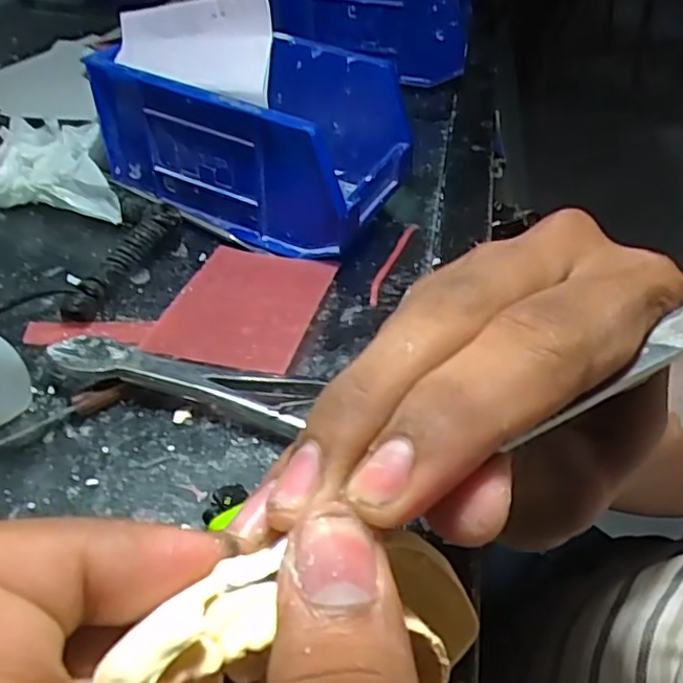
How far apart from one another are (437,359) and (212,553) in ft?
0.179

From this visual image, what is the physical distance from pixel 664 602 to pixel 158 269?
30.5cm

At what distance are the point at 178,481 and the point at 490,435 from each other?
193 millimetres

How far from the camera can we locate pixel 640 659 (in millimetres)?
265

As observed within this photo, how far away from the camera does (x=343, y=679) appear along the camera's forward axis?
9.6 cm

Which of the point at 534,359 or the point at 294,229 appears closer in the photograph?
the point at 534,359

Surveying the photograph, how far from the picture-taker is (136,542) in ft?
0.346

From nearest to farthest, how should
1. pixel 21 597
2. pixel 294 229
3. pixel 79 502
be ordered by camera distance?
1. pixel 21 597
2. pixel 79 502
3. pixel 294 229

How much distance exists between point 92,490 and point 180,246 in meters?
0.166

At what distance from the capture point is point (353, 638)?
0.101 metres

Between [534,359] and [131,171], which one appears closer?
[534,359]

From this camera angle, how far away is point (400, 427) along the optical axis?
0.118 metres

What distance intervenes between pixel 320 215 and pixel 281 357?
0.096 meters

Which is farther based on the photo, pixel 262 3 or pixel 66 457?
pixel 262 3

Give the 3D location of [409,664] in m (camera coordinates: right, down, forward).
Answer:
(0.011, 0.051, 0.103)

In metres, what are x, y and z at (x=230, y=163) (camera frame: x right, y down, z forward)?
(-0.062, -0.100, 0.366)

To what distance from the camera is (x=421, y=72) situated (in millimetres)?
545

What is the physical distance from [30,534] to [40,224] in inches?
13.79

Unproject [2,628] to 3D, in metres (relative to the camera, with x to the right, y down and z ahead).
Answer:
(-0.045, 0.038, 0.086)

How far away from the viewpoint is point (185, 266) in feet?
1.231

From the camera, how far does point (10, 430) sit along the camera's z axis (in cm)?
29.2

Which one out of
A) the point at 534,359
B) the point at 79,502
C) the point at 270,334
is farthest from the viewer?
the point at 270,334

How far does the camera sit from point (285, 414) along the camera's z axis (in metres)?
0.287
